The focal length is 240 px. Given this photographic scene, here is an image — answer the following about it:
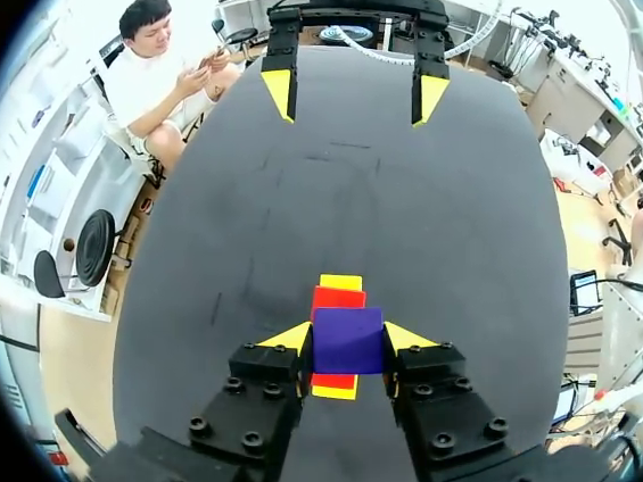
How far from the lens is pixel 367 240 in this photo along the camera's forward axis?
0.908 ft

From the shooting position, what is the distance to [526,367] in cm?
19.1

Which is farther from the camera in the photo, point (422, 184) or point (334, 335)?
point (422, 184)

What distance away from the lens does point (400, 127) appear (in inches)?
13.32

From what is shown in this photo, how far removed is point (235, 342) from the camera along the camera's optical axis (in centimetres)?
24.7

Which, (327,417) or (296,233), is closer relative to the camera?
(327,417)

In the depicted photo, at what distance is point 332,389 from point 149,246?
1.086ft

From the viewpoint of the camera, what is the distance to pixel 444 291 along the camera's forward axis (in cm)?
24.5

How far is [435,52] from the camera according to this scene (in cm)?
11.7

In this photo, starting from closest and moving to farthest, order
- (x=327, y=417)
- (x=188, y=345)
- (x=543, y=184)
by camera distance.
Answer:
(x=327, y=417) < (x=188, y=345) < (x=543, y=184)

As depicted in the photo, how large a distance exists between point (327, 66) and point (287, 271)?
447 mm

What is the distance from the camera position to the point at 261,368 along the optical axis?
7.1cm

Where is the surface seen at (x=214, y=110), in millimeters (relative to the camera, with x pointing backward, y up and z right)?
(-403, 261, -226)

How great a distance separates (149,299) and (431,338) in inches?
14.66

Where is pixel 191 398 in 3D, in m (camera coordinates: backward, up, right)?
(-0.222, -0.198, -0.170)

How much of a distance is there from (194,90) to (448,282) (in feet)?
3.15

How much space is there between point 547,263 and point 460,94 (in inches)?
14.64

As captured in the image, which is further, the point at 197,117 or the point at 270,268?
the point at 197,117

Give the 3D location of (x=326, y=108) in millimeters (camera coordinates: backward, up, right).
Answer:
(-367, 227, 3)

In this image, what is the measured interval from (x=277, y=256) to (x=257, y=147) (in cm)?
18.4

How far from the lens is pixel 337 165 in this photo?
0.32m

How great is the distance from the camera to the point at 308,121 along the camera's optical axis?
1.174 feet

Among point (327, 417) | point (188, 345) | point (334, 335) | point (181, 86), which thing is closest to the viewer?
point (334, 335)
